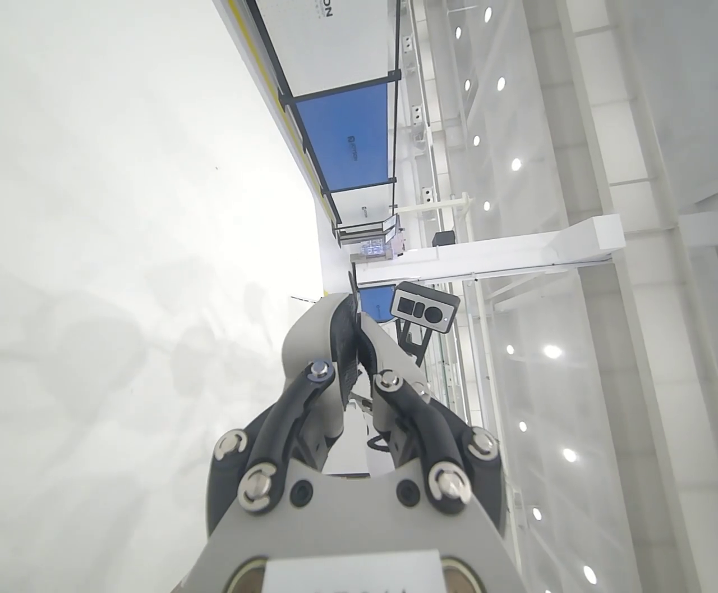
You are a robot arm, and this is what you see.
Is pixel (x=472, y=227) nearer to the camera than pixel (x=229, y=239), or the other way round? Pixel (x=229, y=239).
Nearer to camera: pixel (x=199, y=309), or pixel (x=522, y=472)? Pixel (x=199, y=309).
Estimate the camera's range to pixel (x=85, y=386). About 13.3 centimeters.
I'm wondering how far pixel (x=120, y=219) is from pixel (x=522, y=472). About 577.0 centimeters.
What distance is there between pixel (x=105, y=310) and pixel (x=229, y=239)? About 16.0 centimeters.
